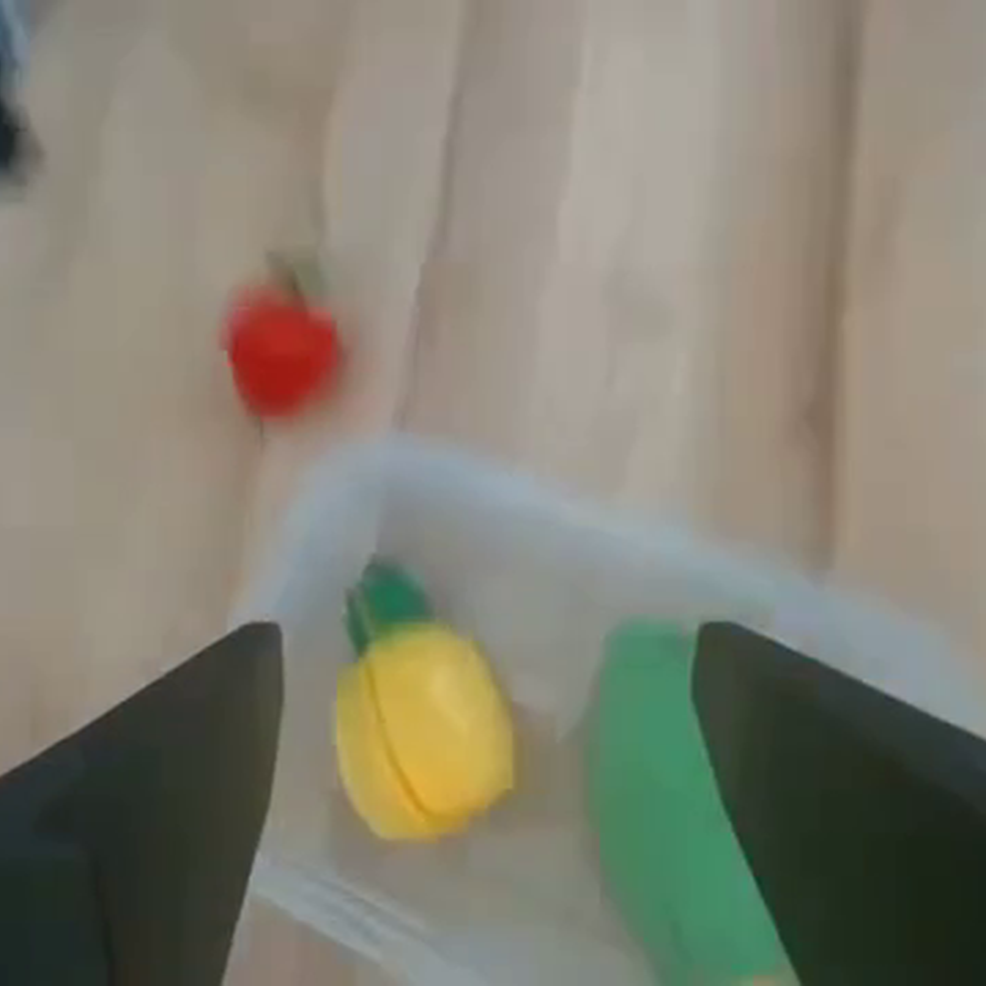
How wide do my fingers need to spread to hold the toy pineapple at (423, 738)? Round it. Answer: I'd say 5 cm.
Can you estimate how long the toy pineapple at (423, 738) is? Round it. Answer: 7 cm or so.
